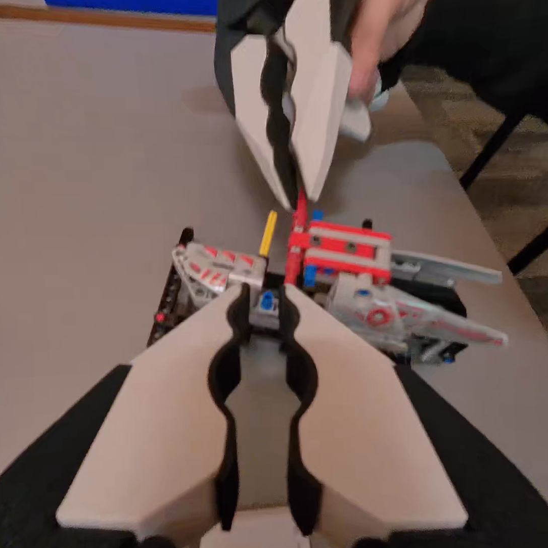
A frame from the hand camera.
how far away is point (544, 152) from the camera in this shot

Point (544, 152) has a depth from the camera of 192.0 cm.

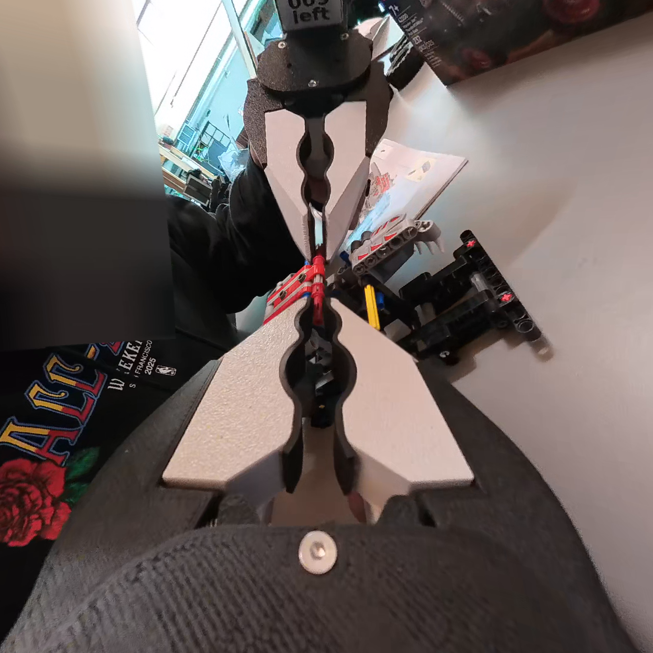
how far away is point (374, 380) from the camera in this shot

Point (374, 380) has a depth from the camera of 8.8 cm.

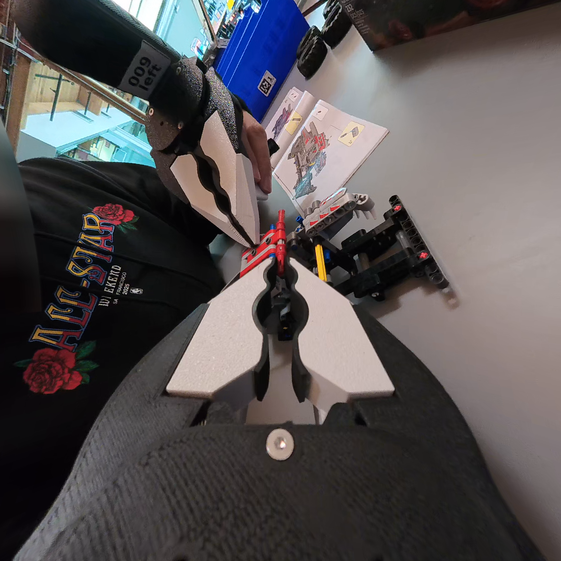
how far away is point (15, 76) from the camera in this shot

Point (15, 76) has a depth from the camera of 351.7 cm.

